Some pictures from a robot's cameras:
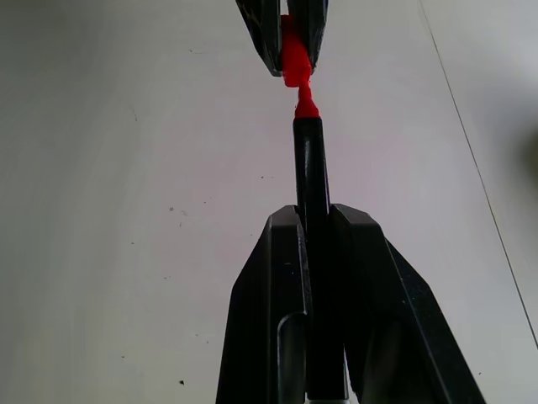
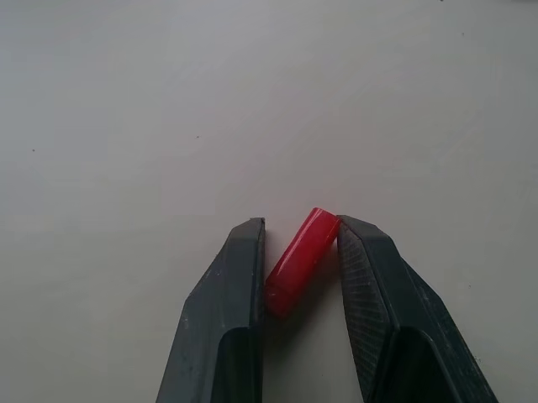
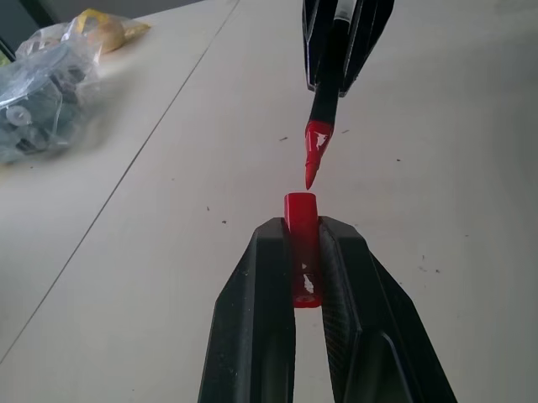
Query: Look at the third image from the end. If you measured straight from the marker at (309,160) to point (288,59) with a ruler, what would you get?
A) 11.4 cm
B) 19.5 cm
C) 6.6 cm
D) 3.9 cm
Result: D
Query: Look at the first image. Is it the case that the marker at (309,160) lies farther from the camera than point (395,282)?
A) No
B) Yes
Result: B
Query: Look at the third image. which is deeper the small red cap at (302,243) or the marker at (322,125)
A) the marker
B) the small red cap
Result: A
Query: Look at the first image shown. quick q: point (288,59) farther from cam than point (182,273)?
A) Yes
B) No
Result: B
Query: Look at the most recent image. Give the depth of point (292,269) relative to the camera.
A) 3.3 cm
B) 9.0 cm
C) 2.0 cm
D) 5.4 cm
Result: B
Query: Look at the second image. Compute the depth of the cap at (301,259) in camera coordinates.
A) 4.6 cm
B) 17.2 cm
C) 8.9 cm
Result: C
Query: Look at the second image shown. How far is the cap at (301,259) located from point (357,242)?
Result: 1.7 cm
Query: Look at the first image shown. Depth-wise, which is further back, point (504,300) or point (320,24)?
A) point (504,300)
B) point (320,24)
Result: A
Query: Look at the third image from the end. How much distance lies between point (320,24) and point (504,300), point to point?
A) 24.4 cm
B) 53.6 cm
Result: A
